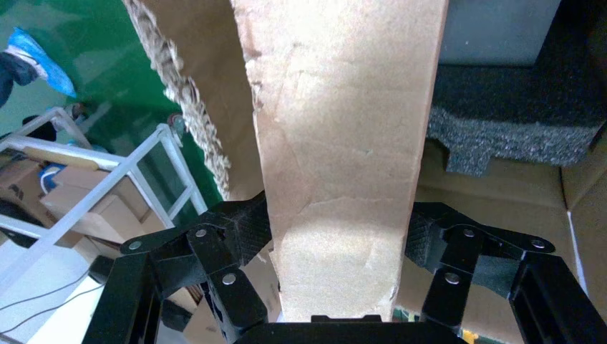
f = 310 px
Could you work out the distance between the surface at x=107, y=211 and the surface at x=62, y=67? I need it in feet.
about 3.4 ft
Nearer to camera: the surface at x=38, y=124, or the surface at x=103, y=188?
the surface at x=103, y=188
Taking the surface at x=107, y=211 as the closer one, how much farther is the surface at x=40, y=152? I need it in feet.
about 0.8 ft
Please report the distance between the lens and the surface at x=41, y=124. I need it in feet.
about 5.3 ft
